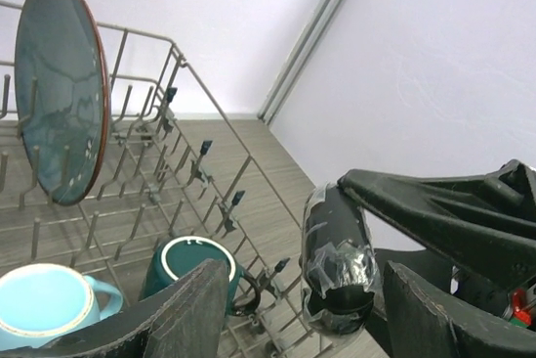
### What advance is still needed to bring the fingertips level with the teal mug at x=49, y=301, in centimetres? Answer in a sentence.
The approach-axis offset between the TCP and the teal mug at x=49, y=301 is 4 cm.

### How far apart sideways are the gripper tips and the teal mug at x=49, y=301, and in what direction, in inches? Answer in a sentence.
The sideways correction needed to align the end effector with the teal mug at x=49, y=301 is 7 in left.

